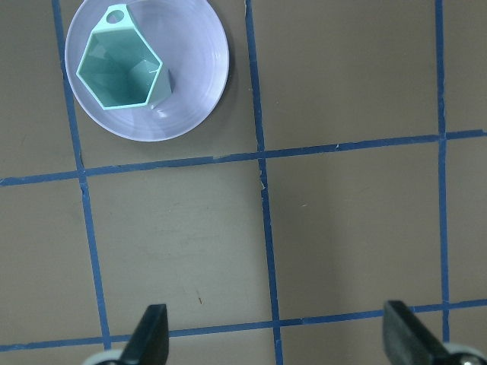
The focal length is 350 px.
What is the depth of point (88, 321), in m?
0.50
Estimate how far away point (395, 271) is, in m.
0.49
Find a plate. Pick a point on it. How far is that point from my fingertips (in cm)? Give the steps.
Where the fingertips would meet: pixel (272, 310), depth ≈ 16.0 cm
Plate: pixel (183, 30), depth ≈ 45.1 cm
Ahead = object depth - fingertip depth = 45.1 - 16.0 = 29.1 cm
Right of the fingertips ≈ -9.3 cm
Down from the fingertips ≈ -25.2 cm
Distance = √(ahead² + right² + down²) = √(29.1² + (-9.3)² + (-25.2)²) = 39.6 cm
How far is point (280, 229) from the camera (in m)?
0.48
